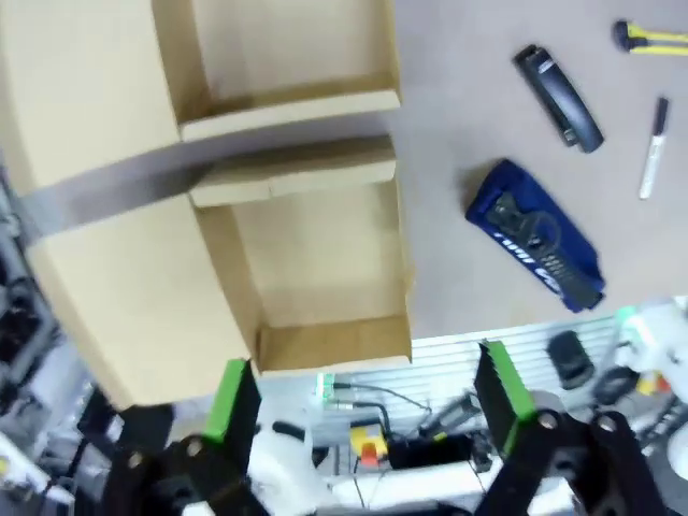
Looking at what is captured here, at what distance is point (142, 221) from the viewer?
0.330 metres

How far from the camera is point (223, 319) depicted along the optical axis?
0.401 meters

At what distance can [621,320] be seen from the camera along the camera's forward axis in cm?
69.7

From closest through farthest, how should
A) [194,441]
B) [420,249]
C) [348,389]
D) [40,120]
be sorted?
[194,441], [40,120], [420,249], [348,389]

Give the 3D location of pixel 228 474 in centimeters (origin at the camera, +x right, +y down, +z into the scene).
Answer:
(-2.8, 5.1, 8.2)

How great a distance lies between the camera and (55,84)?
0.842 feet

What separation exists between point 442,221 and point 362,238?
9.3 cm

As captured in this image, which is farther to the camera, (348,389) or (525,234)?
(348,389)

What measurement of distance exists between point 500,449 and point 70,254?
1.331ft

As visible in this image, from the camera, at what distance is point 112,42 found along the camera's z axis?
246 mm

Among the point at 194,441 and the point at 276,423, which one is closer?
the point at 194,441

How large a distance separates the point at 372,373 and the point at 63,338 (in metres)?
1.867

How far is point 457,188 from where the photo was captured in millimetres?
409

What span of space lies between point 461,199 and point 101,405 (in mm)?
2004

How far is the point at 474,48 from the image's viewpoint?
0.326 meters

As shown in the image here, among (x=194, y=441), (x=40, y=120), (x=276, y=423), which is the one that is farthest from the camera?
(x=276, y=423)

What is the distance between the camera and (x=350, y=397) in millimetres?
775

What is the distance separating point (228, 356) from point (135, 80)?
0.307 meters

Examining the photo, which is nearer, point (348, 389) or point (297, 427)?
point (297, 427)

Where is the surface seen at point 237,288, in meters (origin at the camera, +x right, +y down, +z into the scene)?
(-0.118, 0.027, 0.421)

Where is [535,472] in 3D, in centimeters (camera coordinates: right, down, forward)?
(4.6, 5.0, 7.6)

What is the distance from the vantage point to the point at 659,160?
372 millimetres

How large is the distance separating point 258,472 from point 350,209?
0.430 m
